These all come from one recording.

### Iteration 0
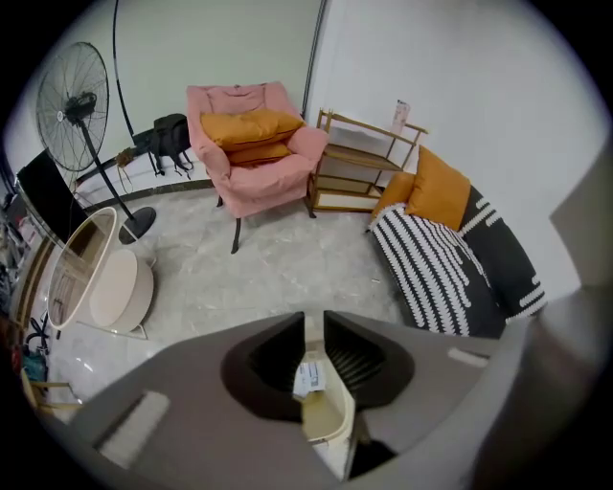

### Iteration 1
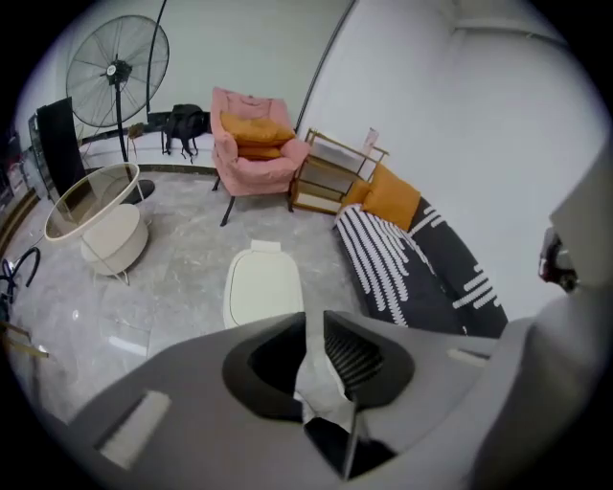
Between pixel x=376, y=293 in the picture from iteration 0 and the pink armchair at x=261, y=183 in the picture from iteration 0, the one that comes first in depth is the pink armchair at x=261, y=183 in the picture from iteration 0.
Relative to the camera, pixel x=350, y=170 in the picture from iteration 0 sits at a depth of 122 centimetres.
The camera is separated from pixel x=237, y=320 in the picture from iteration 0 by 60 centimetres.
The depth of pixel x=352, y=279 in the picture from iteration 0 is 84 centimetres.
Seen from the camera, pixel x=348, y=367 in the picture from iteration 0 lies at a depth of 7 centimetres.
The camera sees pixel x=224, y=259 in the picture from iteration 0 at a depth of 78 centimetres.
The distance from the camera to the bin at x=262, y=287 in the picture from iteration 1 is 39 centimetres.
